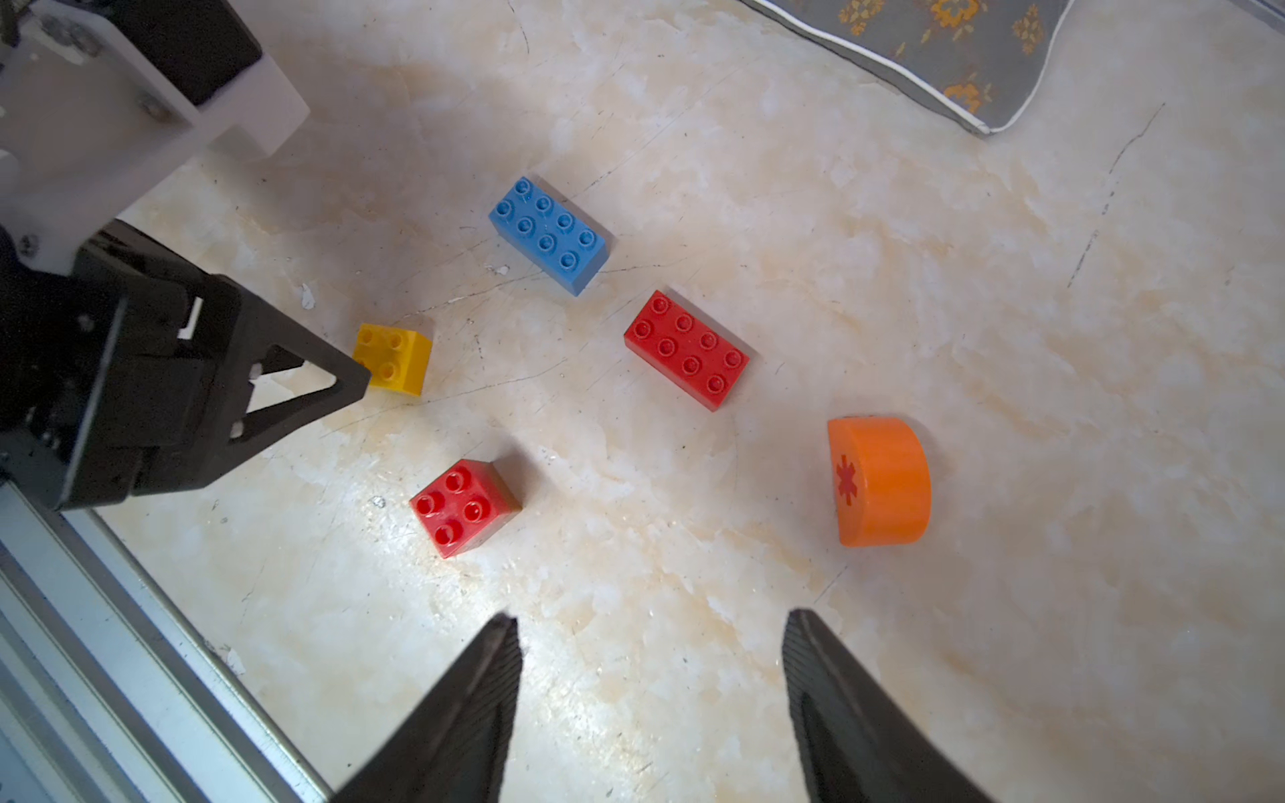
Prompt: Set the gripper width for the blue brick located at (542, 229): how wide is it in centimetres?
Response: I'd say 3.4 cm.

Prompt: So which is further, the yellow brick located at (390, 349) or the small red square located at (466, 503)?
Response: The yellow brick is farther.

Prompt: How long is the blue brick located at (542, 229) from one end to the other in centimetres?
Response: 6.6 cm end to end.

